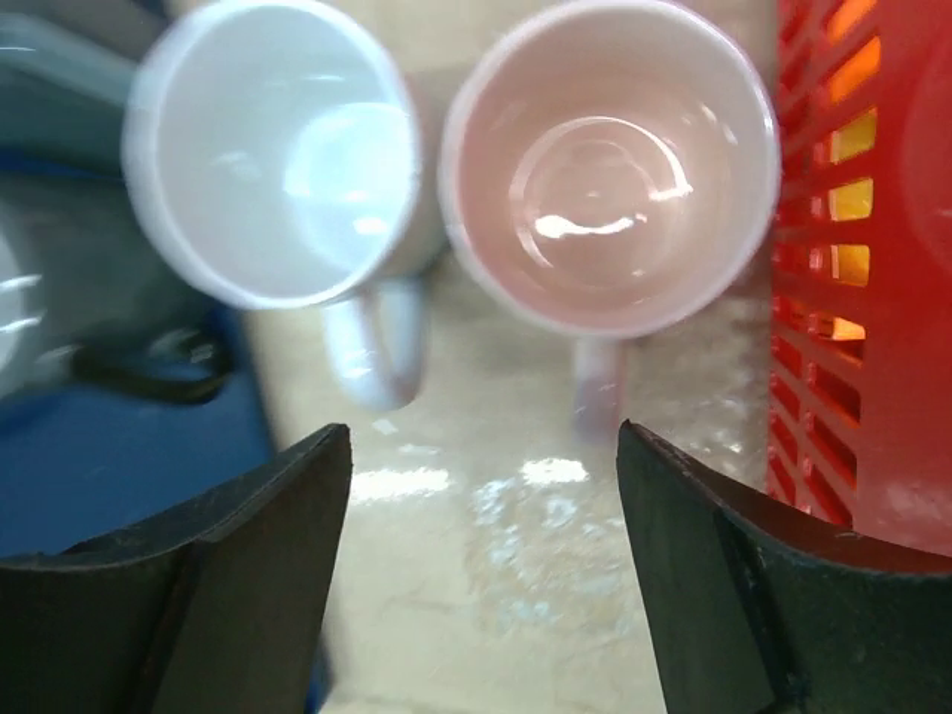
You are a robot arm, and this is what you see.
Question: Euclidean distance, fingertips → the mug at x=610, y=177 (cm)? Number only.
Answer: 13.7

